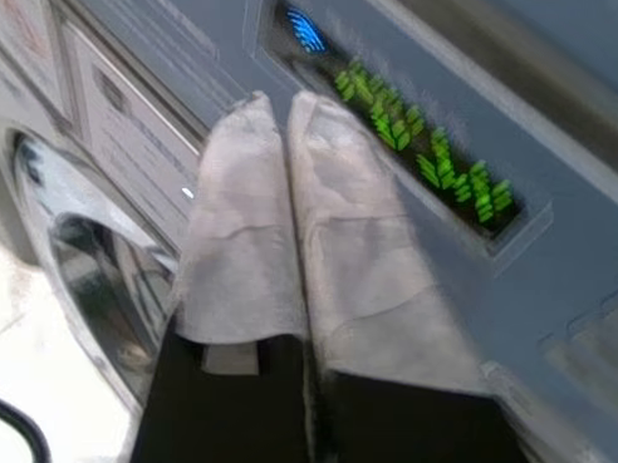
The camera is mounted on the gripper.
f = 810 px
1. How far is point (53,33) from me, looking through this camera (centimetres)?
32.7 cm
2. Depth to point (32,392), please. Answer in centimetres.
117.9 cm
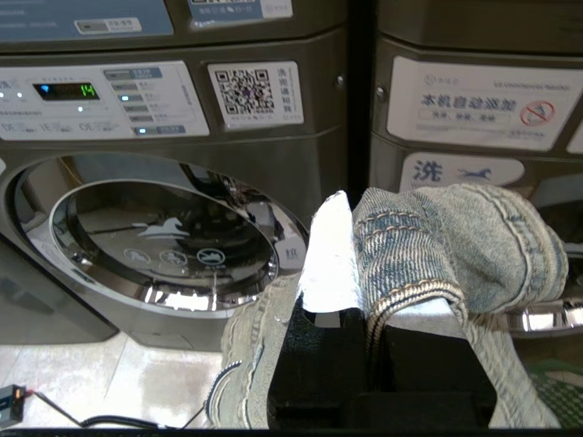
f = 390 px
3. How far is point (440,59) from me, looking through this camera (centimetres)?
37.9 cm
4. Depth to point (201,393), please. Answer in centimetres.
115.8 cm
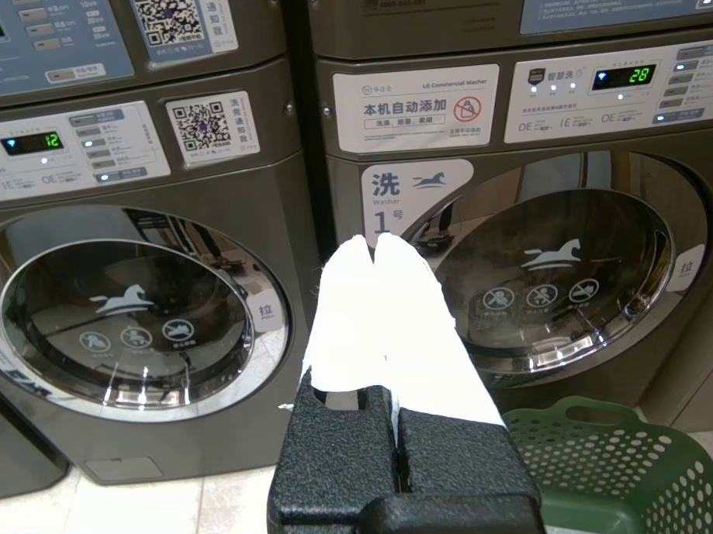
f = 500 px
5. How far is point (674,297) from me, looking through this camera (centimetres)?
91.8 cm
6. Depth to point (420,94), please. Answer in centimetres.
59.8 cm
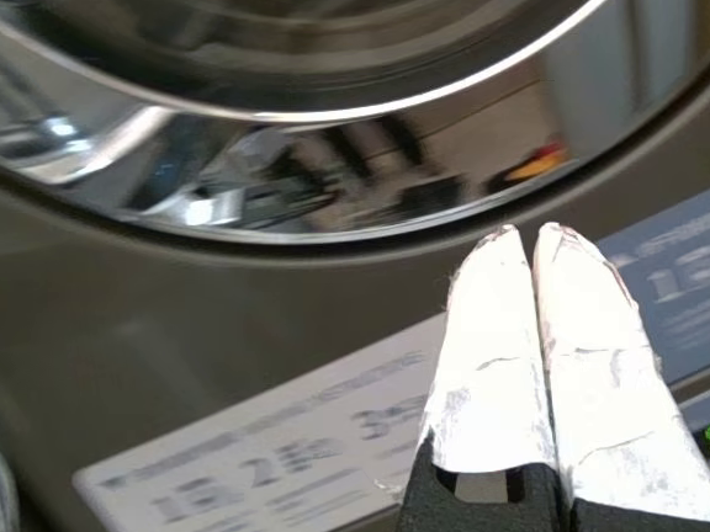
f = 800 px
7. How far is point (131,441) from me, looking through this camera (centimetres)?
44.8 cm
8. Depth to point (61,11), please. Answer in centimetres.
38.1 cm
